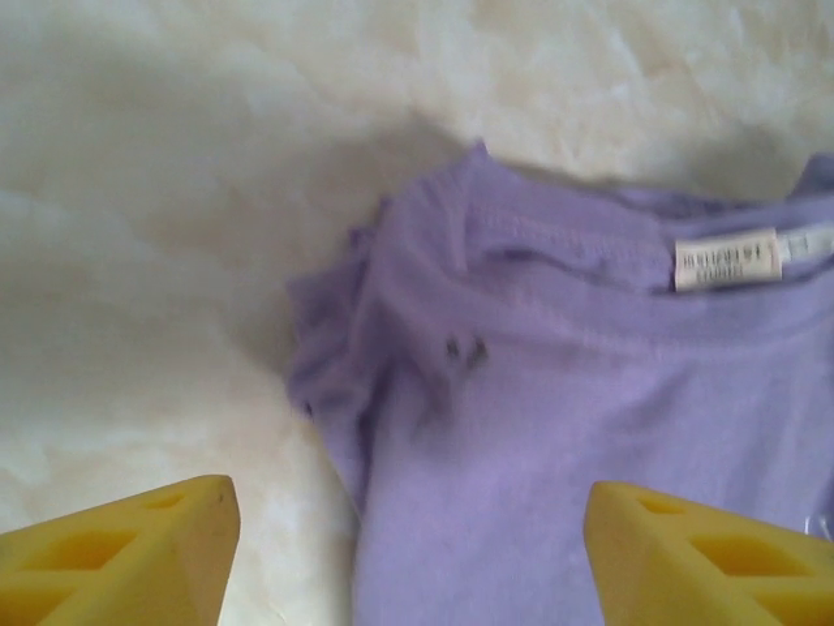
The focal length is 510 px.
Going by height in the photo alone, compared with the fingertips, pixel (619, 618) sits lower.
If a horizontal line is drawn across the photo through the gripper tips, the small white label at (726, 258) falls above it.
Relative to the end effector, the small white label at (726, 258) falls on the right.
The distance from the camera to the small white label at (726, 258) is 0.183 m.
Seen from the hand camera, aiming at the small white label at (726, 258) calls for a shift up.
